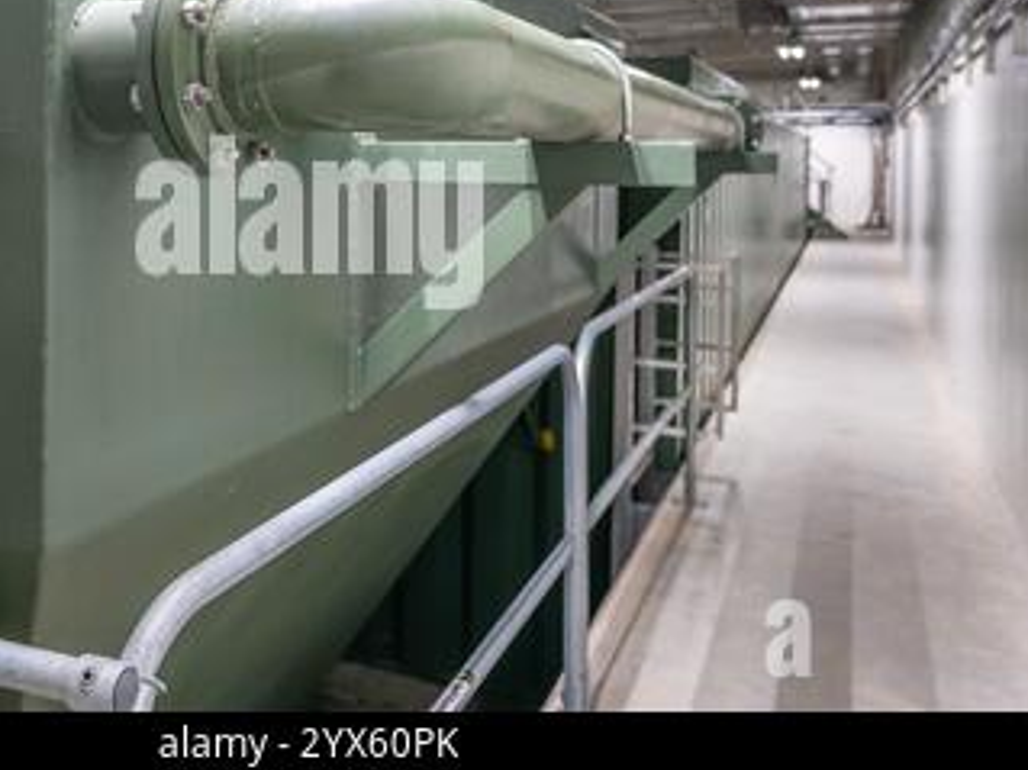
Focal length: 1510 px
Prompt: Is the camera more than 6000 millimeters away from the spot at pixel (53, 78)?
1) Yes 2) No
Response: 2)

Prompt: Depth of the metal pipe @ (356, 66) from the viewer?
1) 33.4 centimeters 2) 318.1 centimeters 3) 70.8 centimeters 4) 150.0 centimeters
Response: 2)

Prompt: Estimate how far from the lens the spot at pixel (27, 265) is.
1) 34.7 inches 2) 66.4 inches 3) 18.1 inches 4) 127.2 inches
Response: 4)

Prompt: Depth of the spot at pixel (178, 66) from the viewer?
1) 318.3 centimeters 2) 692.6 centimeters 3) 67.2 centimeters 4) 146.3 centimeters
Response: 1)

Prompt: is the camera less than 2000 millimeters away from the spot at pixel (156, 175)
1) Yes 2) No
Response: 2)

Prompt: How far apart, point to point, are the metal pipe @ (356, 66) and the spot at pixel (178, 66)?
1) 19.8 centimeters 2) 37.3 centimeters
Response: 2)

